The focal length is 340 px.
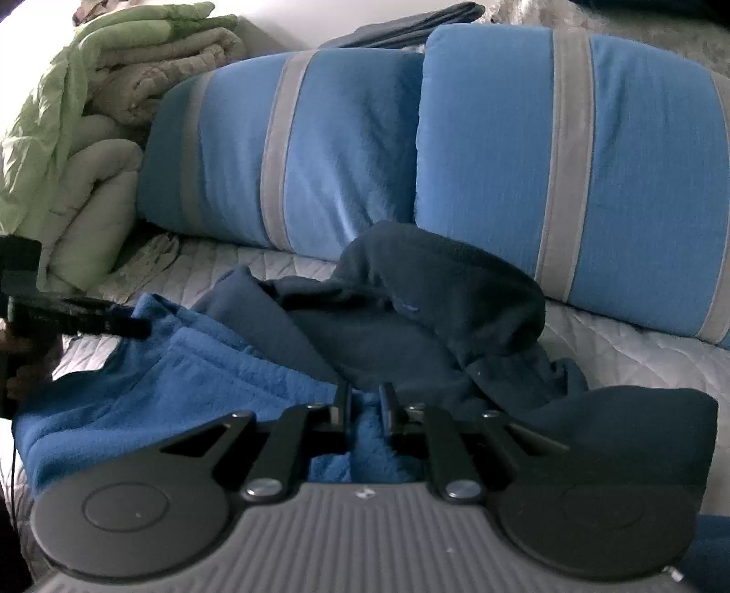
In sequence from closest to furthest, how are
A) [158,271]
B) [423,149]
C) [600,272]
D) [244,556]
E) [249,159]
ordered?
[244,556]
[600,272]
[423,149]
[249,159]
[158,271]

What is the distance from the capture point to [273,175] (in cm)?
44.6

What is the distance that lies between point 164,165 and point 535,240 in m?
0.629

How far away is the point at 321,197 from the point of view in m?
0.423

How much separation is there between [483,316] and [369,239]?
12.5cm

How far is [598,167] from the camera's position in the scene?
253 mm

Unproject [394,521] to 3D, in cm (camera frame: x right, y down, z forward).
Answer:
(0.5, 3.5, 4.7)

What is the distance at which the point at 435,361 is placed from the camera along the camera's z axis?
0.263 metres

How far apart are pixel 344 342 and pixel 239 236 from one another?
0.343m

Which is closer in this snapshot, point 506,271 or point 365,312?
point 506,271

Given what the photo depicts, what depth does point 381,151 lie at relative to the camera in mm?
386

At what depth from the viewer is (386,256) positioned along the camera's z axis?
0.292 m

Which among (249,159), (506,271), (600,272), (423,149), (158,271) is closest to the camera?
(506,271)

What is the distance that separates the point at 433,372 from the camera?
0.845ft

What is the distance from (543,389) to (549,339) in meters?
0.105

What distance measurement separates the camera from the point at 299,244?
48.4 cm

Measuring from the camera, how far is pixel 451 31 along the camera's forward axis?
0.309m

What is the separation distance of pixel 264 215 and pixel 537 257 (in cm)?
37.7

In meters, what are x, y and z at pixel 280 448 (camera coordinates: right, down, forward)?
(-0.018, 0.032, 0.069)

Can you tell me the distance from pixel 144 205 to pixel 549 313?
28.70 inches

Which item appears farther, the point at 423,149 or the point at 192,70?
the point at 192,70

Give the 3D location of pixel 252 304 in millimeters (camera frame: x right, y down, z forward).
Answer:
(-100, -2, 298)

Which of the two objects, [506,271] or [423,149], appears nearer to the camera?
[506,271]
